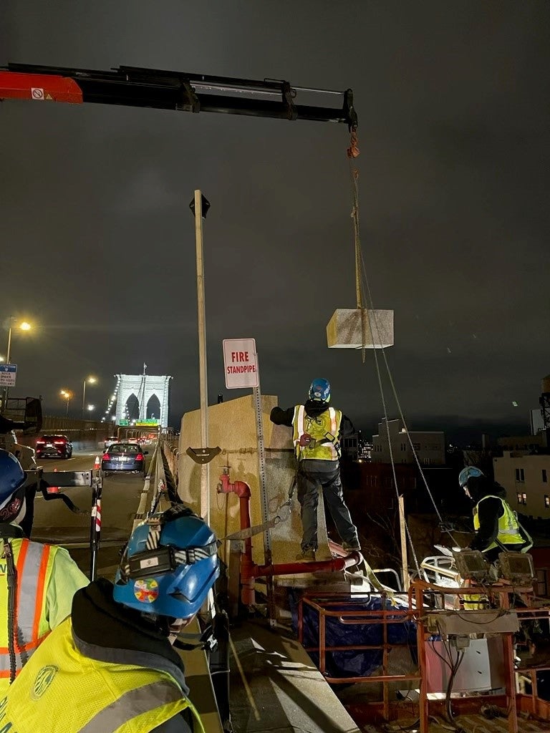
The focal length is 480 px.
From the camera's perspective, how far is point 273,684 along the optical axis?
15.1 ft

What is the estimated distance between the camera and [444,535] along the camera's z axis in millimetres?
37969

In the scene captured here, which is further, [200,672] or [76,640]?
[200,672]

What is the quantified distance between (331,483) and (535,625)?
4.73 metres

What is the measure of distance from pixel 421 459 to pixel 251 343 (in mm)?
75495

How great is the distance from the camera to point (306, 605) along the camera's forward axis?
20.7 ft

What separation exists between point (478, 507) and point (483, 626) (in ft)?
6.55

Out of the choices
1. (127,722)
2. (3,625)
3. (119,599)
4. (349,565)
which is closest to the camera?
(127,722)

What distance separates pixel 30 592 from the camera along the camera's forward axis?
2.33m

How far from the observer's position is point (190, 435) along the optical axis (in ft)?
39.8

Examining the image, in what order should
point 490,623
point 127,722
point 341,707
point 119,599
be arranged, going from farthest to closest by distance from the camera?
point 490,623 > point 341,707 > point 119,599 > point 127,722

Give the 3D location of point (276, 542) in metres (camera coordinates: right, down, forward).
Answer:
(0.03, 2.71, 7.38)

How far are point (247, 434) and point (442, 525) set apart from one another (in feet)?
11.2

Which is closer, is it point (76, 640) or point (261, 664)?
point (76, 640)

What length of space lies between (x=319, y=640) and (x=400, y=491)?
52930 millimetres

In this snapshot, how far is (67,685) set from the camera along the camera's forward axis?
1.43 meters

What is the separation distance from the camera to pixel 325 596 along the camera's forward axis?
20.6 ft

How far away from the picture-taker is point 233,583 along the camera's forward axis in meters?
5.88

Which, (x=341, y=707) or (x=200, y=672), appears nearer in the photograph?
(x=200, y=672)

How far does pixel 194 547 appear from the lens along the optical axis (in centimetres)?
187

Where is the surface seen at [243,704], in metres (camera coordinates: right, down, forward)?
(-0.29, 3.07, 4.37)

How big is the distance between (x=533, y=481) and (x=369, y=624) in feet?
137

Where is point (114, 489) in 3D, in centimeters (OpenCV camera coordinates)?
(-562, 432, 1680)
